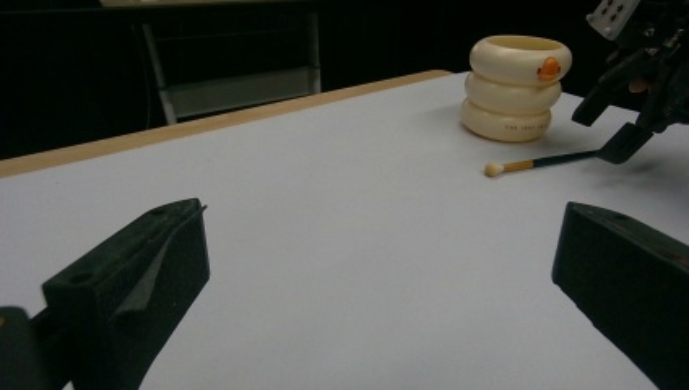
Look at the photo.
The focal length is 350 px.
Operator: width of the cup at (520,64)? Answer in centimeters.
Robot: 9.8 cm
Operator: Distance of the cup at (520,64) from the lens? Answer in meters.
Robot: 0.351 m
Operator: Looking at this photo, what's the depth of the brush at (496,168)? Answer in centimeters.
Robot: 34.1 cm
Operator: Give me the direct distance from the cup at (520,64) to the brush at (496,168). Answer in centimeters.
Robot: 10.9 cm
